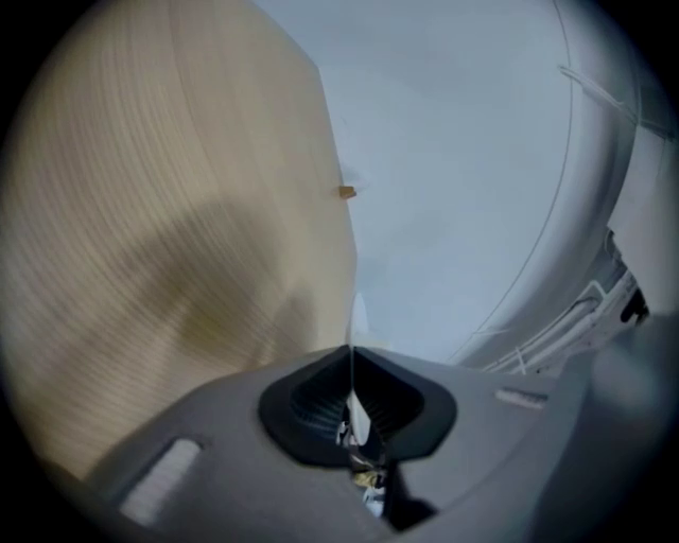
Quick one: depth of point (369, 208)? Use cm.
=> around 76.9 centimeters
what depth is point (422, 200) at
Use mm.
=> around 716 millimeters
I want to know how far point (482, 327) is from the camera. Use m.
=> around 1.609 meters
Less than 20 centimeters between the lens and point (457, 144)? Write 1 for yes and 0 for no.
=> 0
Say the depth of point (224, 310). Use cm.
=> around 13.0 centimeters
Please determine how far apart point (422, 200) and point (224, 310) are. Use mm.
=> around 868 millimeters
